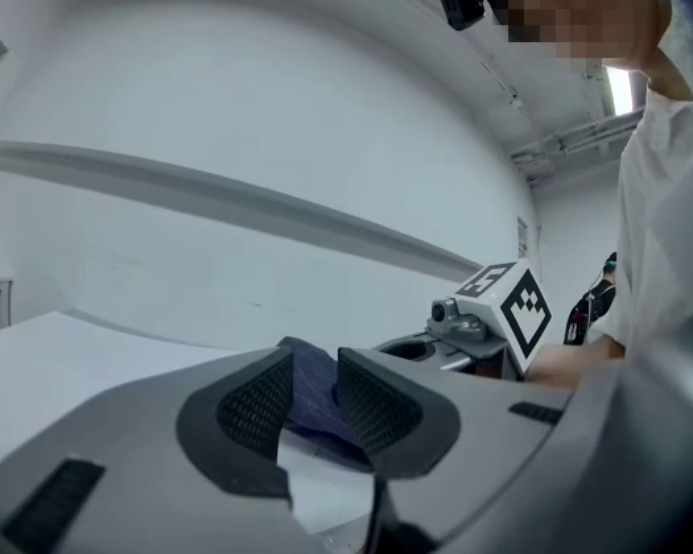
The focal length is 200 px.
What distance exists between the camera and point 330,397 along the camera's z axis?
0.138 m

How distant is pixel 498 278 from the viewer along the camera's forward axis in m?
0.167

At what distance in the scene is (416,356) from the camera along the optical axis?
0.191m

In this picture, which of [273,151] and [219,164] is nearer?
[219,164]

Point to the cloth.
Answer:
(318, 416)

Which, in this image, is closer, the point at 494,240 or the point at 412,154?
the point at 412,154

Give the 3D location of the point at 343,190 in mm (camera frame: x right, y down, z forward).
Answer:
(-6, -403, 879)

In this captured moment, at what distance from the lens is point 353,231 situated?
107.9 cm

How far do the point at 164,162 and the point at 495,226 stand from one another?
7.677 feet

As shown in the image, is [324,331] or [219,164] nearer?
[219,164]

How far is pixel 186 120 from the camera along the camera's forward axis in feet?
1.731

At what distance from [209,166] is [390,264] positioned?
1067mm

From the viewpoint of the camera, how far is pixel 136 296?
61.0 cm

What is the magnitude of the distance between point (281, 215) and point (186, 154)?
0.508 metres

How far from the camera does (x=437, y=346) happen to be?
17.5 centimetres

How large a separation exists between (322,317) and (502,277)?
3.030 ft

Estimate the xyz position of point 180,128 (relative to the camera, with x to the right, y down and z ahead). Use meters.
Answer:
(-0.681, -0.618, 0.521)

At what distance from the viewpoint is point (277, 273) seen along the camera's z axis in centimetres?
91.0
